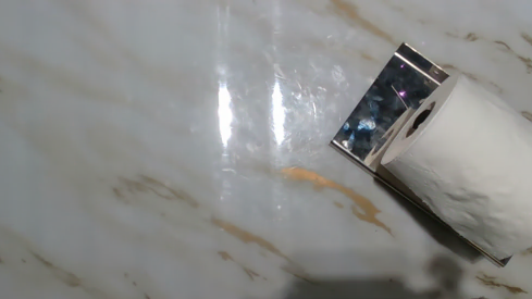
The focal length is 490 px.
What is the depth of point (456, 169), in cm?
31.8
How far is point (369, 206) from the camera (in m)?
0.43
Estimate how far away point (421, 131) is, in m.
0.32
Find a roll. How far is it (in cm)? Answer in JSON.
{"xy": [470, 156], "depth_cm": 31.3}
